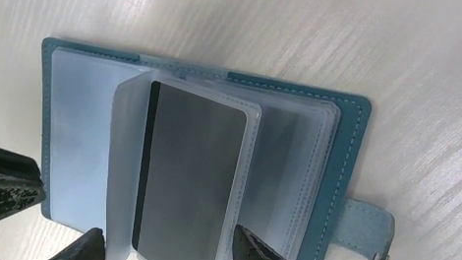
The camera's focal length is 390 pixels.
Operator: how far do the fingers have to go forward to get to the grey credit card at <194, 185>
a. 10 centimeters
b. 1 centimeter
c. 5 centimeters
d. 2 centimeters
Robot: d
Operator: Is the grey credit card at <194, 185> leftwards compared to the claw?
a. Yes
b. No
Robot: b
